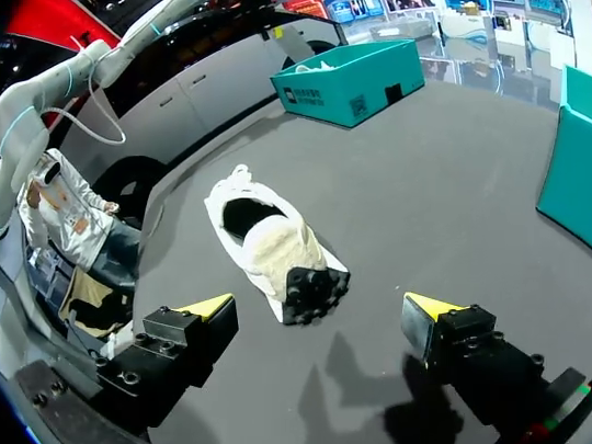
Which is further off, pixel (371, 319) or pixel (390, 191)? Tell me briefly.
The farther one is pixel (390, 191).
Which is further off, the shoe seen at (271, 242) or pixel (188, 320)? Tell me briefly.
The farther one is the shoe seen at (271, 242).
Which is further off, pixel (205, 138) or pixel (260, 298)? Tell me briefly.
The farther one is pixel (205, 138).
